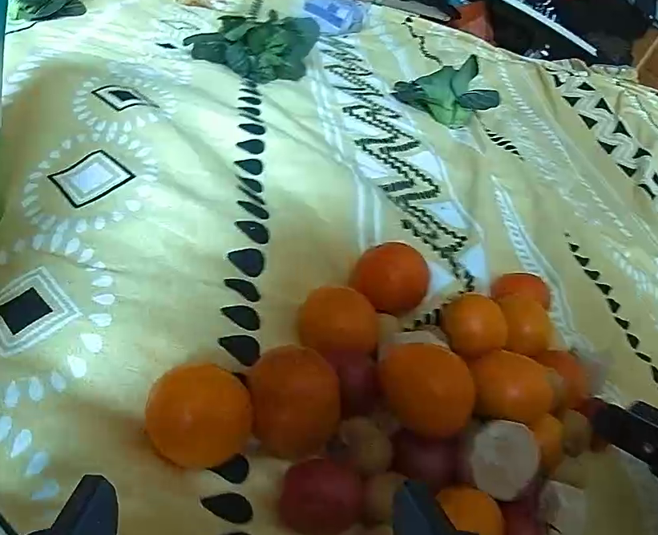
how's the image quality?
A bit soft and grainy, uneven light
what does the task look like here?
It looks like sorting or picking up produce, with greens set apart from a mixed pile of round items, though no item is clearly being gripped yet.
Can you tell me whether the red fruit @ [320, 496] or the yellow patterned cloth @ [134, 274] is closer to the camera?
the red fruit
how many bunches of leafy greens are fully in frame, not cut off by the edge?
Two bunches of leafy greens are fully in frame.
